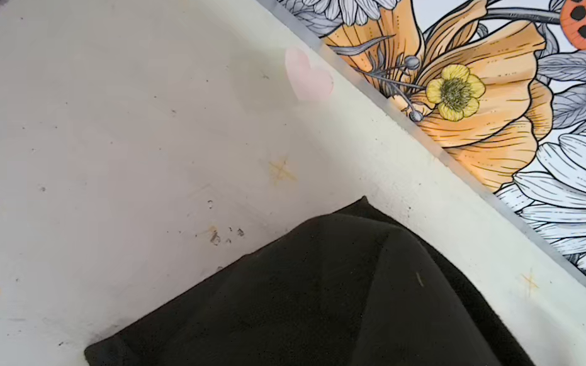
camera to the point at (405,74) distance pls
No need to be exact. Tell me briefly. I'd estimate 44 cm.
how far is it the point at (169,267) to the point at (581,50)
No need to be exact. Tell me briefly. 37 cm or so.
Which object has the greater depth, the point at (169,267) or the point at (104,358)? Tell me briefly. That's the point at (169,267).
